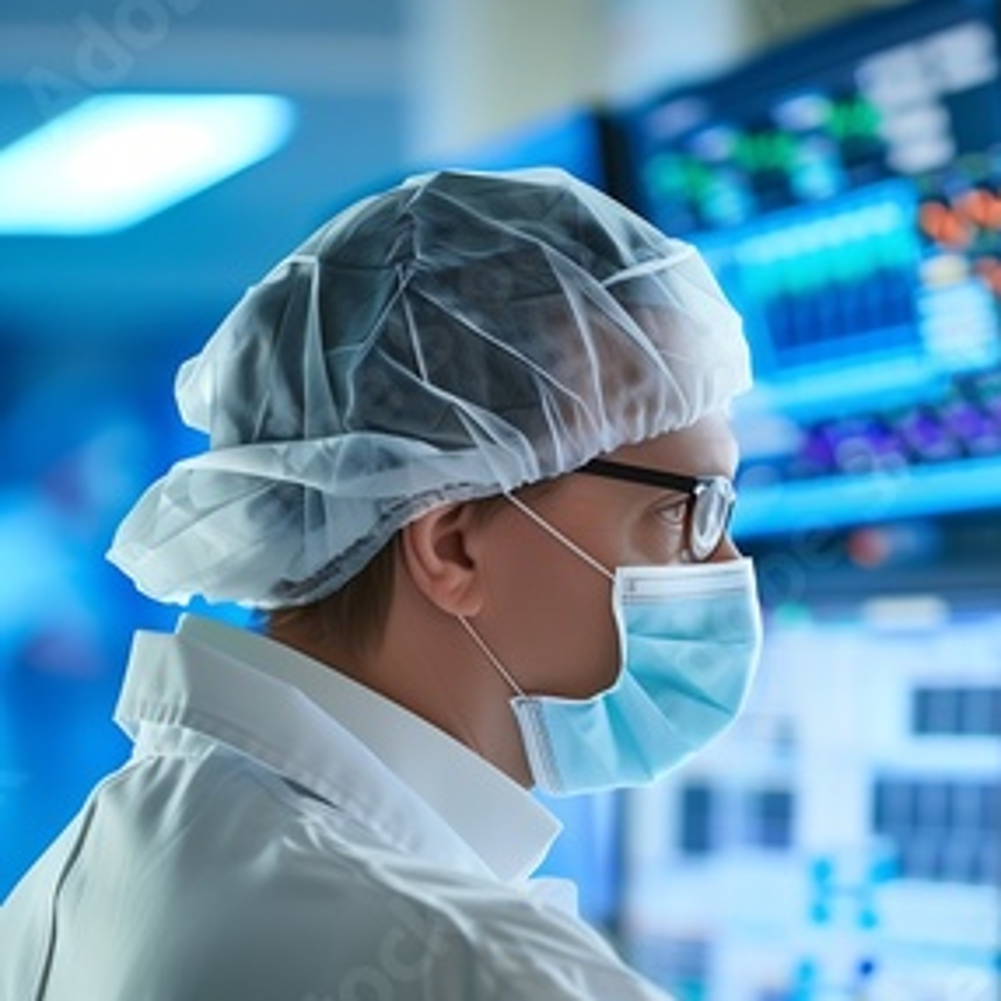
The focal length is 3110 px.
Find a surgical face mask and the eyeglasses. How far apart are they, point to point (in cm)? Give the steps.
Surgical face mask: pixel (652, 677), depth ≈ 142.0 cm
Eyeglasses: pixel (698, 505), depth ≈ 139.0 cm
Difference in the image plane ≈ 7.8 cm
Depth difference = 142.0 - 139.0 = 3.0 cm
Distance = sqrt(difference in the image plane^2 + depth difference^2) = sqrt(7.8^2 + 3.0^2) = 8.4 cm
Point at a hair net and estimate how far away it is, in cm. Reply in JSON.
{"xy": [425, 379], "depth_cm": 130.8}
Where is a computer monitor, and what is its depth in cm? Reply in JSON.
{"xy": [883, 281], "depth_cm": 186.5}
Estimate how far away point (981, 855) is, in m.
1.841
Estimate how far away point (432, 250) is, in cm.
131.1
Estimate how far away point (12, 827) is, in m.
2.198
